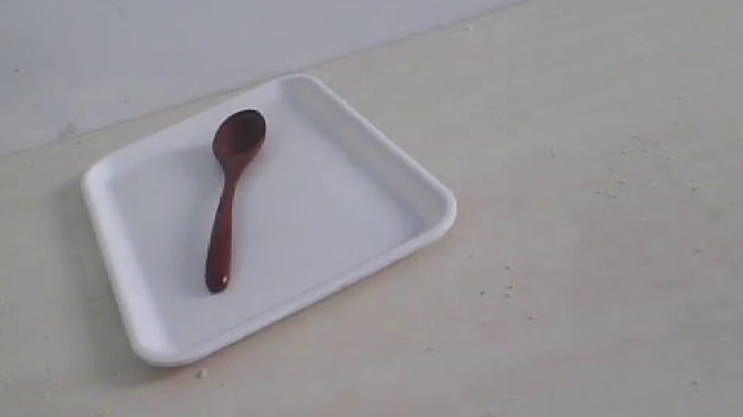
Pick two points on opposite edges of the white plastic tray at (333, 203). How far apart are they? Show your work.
Physical span: about 19.8 cm
Opposite edges: (111, 277), (391, 142)
Apparent span = sqrt((391 - 111)^2 + (277 - 142)^2) = 311 px
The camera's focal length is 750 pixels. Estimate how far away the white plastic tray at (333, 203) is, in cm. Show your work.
Depth = focal length * physical span / apparent span = 750 * 19.8 / 311 = 47.7 cm
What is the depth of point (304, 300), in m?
0.401
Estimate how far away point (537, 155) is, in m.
0.455
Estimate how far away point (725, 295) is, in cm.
33.7
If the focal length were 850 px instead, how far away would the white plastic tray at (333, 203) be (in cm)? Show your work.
Depth = focal length * physical span / apparent span = 850 * 19.8 / 311 = 54.1 cm
